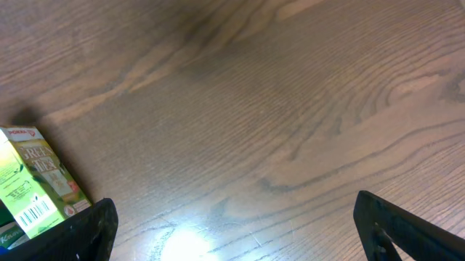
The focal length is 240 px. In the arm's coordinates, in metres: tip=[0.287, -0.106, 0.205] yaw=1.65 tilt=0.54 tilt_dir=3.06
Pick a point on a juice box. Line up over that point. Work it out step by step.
Juice box: pixel (42, 196)
Spot straight below the gripper: (214, 172)
Gap right in the picture ~ -0.174 m
Gap up in the picture ~ -0.020 m
Picture right, in the arm's axes = (cos(yaw), sin(yaw)) = (cos(1.65), sin(1.65)) = (-0.079, 0.997)
Picture up, in the arm's axes = (-sin(yaw), cos(yaw)) = (-0.997, -0.079)
Move = gap right * picture right + gap up * picture up = -0.174 * (-0.079, 0.997) + (-0.020) * (-0.997, -0.079) = (0.034, -0.172) m
Target = tip + move = (0.287, -0.106) + (0.034, -0.172) = (0.321, -0.278) m
Distance to move = sqrt(0.034**2 + (-0.172)**2) = 0.175 m
Lined up before moving (within 0.02 m)? 0.175 >= 0.02, so no
